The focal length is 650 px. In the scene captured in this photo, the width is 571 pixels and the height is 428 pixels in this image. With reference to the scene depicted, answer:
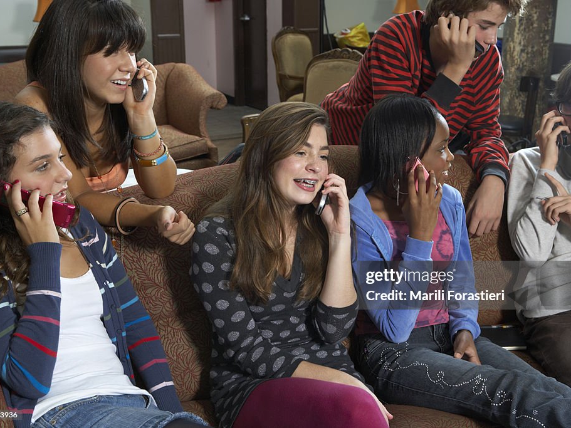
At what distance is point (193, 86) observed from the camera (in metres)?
4.40

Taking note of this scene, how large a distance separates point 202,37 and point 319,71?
4.10 m

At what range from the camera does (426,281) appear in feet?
5.33

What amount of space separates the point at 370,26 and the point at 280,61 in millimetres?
2039

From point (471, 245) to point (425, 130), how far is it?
465mm

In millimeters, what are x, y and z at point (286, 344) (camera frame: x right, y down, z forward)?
(3, 313, 1549)

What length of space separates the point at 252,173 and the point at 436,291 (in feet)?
1.95

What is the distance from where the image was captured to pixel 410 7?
579 cm

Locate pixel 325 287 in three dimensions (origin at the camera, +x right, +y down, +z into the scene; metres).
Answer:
(0.09, 0.17, 1.51)

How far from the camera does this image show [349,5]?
6933mm

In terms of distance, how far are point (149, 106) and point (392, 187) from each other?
2.16 feet

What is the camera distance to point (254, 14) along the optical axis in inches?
293

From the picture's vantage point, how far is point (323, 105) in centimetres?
223

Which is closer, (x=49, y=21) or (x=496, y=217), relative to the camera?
(x=49, y=21)

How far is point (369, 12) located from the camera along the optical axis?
276 inches

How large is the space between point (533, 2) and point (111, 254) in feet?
13.0

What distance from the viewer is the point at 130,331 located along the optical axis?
153 centimetres

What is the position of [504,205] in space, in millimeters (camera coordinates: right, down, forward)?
(665, -25, 1955)

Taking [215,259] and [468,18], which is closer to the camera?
[215,259]

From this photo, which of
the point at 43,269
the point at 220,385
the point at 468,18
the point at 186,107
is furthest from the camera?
the point at 186,107

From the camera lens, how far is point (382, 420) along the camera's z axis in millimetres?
1341

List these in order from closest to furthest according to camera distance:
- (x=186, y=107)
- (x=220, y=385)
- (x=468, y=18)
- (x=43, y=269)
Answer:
(x=43, y=269)
(x=220, y=385)
(x=468, y=18)
(x=186, y=107)

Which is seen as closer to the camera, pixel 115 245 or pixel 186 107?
pixel 115 245
